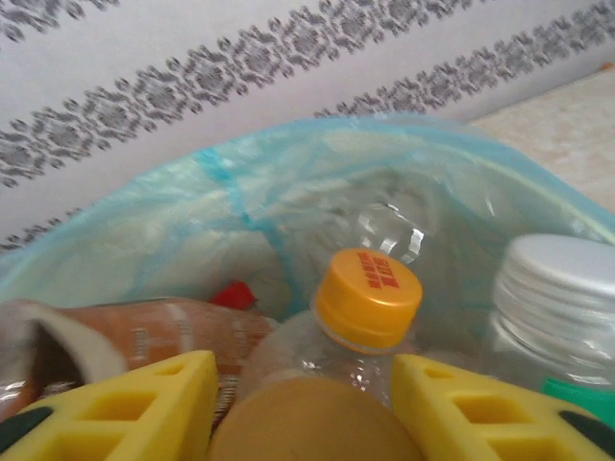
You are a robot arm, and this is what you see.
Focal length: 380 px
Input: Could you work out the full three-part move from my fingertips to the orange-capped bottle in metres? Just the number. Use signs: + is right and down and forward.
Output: [0.016, -0.003, 0.019]
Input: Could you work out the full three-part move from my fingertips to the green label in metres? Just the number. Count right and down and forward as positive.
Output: [0.079, 0.013, 0.002]
